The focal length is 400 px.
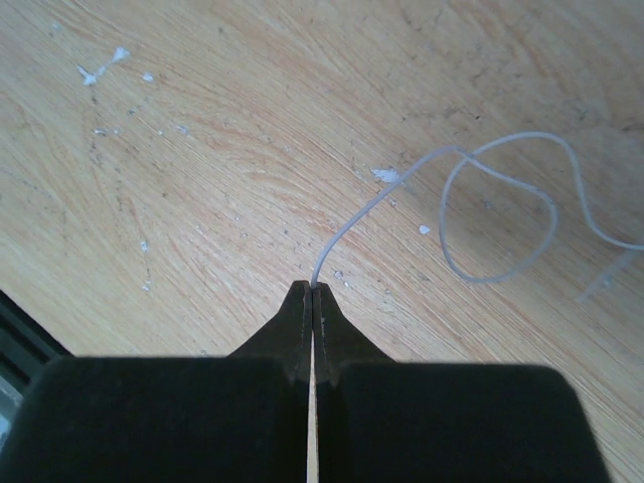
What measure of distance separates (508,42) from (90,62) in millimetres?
246

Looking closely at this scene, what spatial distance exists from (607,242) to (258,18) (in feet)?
0.707

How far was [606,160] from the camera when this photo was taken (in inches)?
7.07

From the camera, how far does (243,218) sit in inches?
9.42

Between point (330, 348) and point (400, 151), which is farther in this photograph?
point (400, 151)

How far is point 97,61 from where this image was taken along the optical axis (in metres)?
0.251

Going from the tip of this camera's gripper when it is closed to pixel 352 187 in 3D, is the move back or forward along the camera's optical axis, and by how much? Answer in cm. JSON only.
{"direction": "forward", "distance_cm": 6.8}

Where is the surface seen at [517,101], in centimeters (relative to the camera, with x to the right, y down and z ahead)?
(10.0, -6.7, 18.6)

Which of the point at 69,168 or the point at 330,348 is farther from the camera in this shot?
the point at 69,168

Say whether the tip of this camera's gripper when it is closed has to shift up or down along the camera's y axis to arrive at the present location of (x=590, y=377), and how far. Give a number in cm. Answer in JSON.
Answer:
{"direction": "down", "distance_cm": 5.4}

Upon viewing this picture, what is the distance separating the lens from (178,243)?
0.256 m

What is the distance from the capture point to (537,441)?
0.027 m

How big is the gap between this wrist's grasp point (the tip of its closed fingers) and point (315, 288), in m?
0.018

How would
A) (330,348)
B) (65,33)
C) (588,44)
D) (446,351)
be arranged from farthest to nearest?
(65,33) > (446,351) > (588,44) > (330,348)

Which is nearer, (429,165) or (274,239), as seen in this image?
(429,165)

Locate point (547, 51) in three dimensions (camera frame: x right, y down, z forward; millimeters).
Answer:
(111, -88, 180)

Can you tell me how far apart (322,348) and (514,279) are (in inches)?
6.16

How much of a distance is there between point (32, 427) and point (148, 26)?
263 millimetres

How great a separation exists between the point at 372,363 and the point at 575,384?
0.736ft

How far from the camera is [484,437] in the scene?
2.7 cm

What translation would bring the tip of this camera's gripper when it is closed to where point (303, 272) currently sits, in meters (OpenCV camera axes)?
(0.000, 0.002, 0.085)

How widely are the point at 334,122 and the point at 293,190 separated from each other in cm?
4.5

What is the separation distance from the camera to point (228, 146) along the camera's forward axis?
0.769 ft

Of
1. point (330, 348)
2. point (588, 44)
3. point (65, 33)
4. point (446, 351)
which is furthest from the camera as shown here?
point (65, 33)

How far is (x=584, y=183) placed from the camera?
184mm

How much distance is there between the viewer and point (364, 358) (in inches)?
2.95

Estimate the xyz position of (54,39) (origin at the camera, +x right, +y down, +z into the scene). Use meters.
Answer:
(-0.166, -0.130, 0.257)
